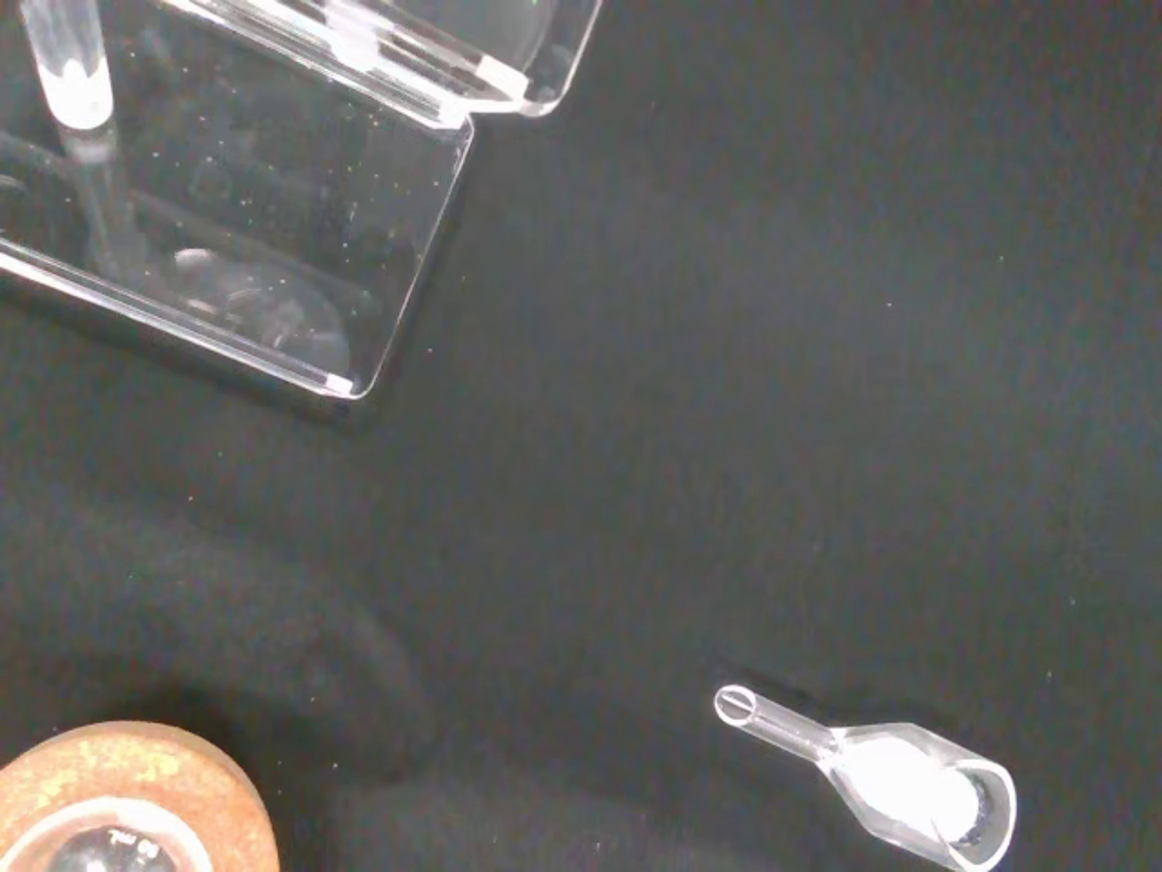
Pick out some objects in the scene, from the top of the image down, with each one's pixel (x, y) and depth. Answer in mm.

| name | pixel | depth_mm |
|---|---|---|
| clear plastic box | [265, 186] | 317 |
| clear plastic tube | [768, 720] | 342 |
| brown tape roll | [98, 772] | 261 |
| clear plastic scoop | [917, 791] | 341 |

